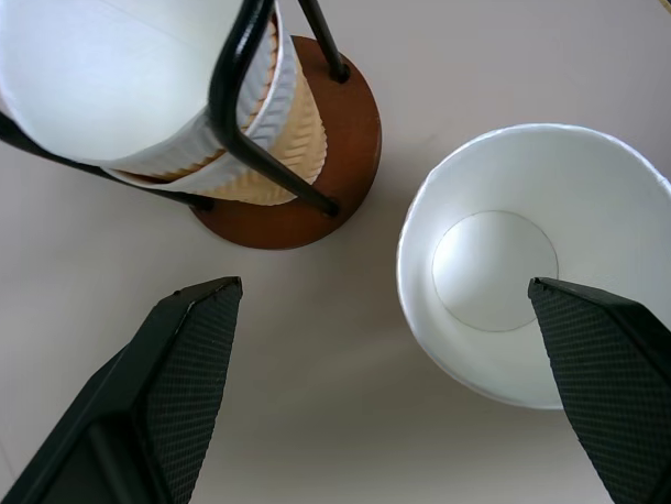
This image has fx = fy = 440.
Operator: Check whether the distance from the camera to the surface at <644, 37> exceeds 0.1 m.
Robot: Yes
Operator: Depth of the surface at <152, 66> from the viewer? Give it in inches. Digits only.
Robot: 4.7
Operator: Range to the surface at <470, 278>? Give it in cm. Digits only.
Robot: 19.4
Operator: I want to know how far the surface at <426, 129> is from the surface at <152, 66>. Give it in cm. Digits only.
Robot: 12.8
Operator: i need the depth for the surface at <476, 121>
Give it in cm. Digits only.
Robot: 20.2
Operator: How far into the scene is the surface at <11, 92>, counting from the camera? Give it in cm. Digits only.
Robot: 11.6
